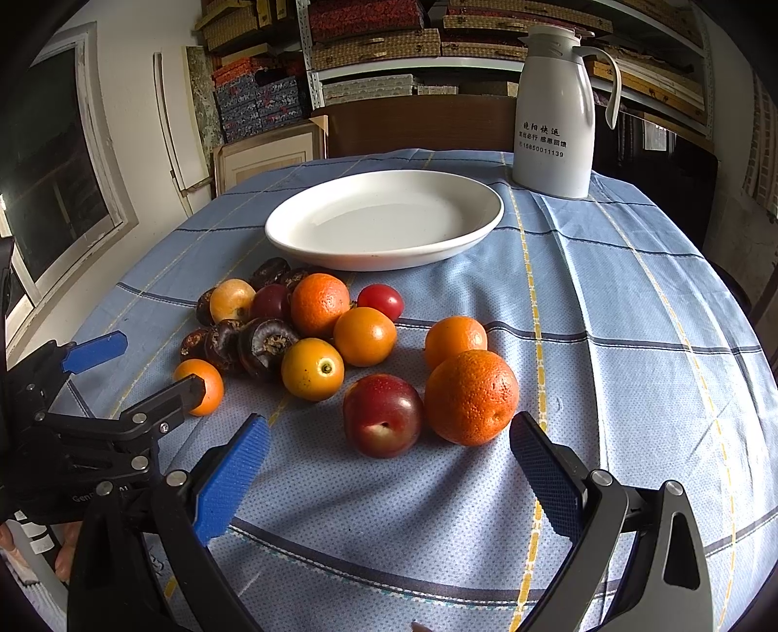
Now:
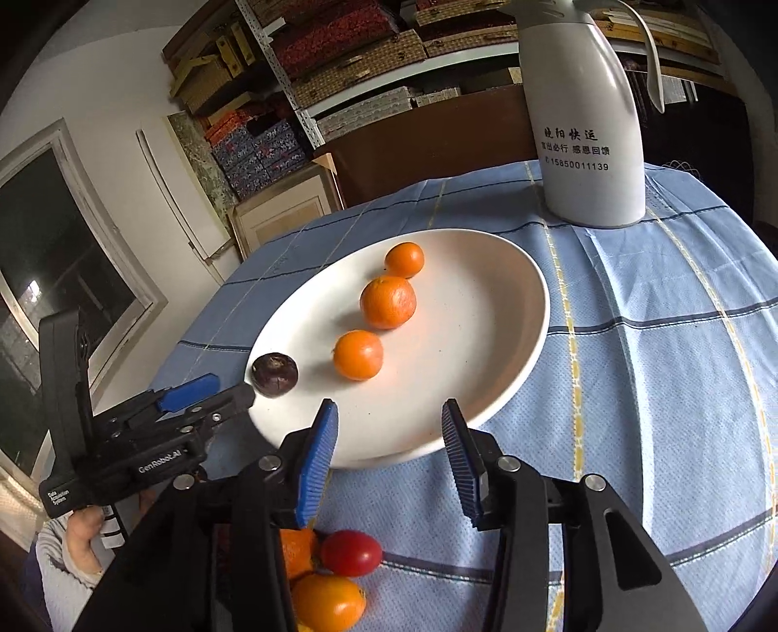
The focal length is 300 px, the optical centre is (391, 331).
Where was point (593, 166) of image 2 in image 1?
[552, 153]
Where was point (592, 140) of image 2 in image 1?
[555, 135]
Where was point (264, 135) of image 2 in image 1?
[269, 87]
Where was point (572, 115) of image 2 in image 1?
[546, 118]
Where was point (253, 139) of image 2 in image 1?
[257, 88]
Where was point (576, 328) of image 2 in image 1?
[525, 232]
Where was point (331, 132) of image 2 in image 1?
[333, 98]
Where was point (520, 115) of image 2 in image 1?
[505, 122]
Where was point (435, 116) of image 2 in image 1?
[431, 106]
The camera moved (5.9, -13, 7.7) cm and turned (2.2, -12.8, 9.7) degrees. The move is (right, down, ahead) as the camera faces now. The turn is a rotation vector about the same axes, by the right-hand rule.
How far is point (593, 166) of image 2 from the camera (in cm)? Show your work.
In image 1: (552, 153)
Lens distortion: too large to triangulate
Estimated depth ≈ 22.0 cm
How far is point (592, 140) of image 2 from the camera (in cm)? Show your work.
In image 1: (555, 135)
Lens distortion: too large to triangulate
Estimated depth ≈ 20.1 cm
